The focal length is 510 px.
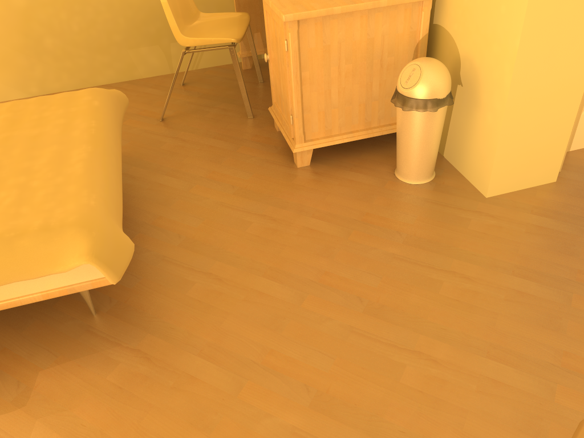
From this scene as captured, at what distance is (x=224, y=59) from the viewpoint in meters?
3.52

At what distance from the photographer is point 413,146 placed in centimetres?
214

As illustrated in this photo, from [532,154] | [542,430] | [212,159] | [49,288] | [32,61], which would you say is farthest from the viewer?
[32,61]

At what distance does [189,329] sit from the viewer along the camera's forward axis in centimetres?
168

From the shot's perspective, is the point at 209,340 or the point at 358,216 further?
the point at 358,216

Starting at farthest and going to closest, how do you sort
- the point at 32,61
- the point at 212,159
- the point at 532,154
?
the point at 32,61, the point at 212,159, the point at 532,154

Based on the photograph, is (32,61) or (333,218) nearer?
(333,218)

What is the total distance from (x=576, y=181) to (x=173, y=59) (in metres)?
2.55

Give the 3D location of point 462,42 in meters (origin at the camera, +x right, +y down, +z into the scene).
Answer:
(0.70, -0.72, 2.07)

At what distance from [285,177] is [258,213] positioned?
0.29m

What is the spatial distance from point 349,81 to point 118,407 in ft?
5.24

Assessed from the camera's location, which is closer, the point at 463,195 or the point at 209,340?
the point at 209,340

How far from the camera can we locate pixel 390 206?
214 cm

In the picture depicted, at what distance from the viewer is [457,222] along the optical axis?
203cm

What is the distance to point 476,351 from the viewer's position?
1.54m

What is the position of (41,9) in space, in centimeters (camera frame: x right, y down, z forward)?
(-151, -126, 305)

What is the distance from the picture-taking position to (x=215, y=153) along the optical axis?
259 centimetres

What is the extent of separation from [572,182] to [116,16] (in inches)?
108

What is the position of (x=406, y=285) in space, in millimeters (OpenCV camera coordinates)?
(404, 234, 1779)

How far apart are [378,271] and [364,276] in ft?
0.19

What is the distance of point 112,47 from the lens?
3276 millimetres

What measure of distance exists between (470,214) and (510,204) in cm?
19

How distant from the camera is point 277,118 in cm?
260
